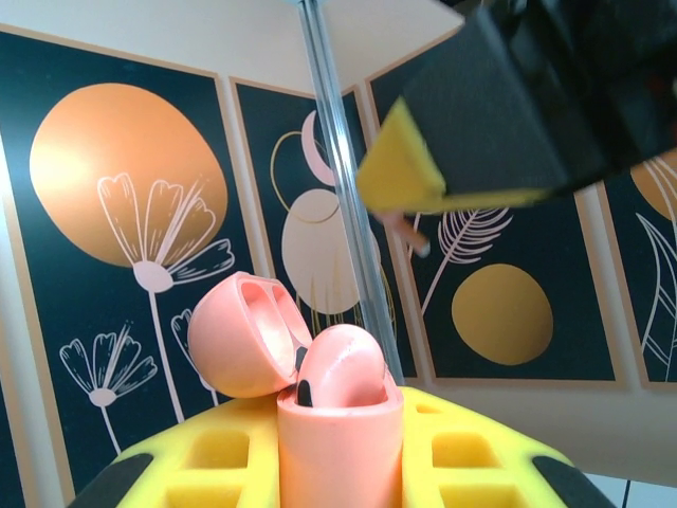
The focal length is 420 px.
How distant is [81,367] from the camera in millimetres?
487

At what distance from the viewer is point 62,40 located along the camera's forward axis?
0.533 metres

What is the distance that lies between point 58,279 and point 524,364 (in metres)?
0.707

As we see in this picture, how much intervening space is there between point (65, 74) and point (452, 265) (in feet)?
2.181

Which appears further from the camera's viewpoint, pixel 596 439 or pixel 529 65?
pixel 596 439

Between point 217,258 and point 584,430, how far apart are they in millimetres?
643

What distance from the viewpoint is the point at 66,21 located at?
0.541 meters

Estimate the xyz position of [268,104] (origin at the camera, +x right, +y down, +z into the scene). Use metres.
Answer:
(-0.128, -0.286, 0.785)

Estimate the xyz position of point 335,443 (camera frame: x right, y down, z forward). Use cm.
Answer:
(0.0, 2.9, 6.5)

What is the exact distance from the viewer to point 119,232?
544mm

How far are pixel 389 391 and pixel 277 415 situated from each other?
0.020 m

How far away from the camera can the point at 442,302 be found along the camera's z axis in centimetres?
80.4

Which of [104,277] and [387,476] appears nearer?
[387,476]

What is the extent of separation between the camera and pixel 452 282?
78.6 cm

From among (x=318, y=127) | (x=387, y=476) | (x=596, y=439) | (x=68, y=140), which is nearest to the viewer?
(x=387, y=476)

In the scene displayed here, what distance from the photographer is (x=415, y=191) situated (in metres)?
0.137

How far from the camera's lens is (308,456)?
0.220ft

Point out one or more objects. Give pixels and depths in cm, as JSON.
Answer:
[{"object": "glossy salmon-pink rounded charging case", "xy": [339, 429], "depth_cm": 6.4}]
